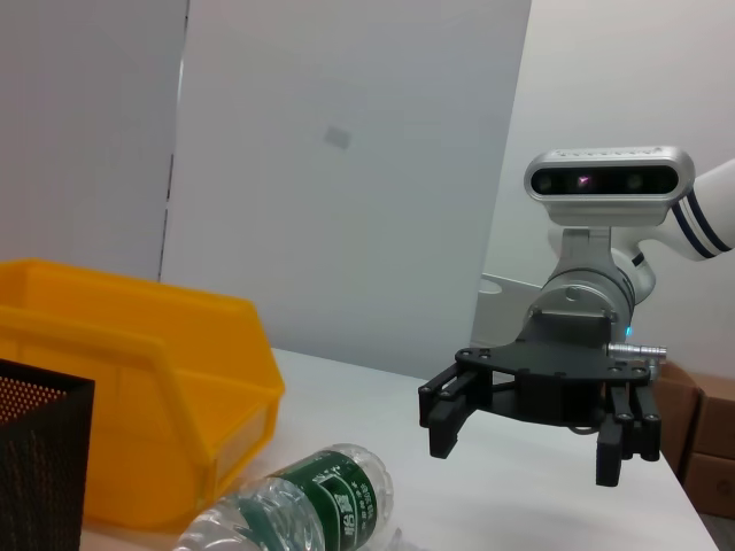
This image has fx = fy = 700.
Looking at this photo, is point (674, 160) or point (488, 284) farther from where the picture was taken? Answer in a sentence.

My answer is point (488, 284).

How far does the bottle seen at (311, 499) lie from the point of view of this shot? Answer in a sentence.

The depth is 36.6 cm.

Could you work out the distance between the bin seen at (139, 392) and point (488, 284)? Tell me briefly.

About 148.6 cm.

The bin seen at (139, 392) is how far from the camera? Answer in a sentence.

That's 39.1 cm.

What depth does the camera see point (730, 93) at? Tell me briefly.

Roughly 229.6 cm from the viewpoint.

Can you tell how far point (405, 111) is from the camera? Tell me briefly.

About 84.3 cm.

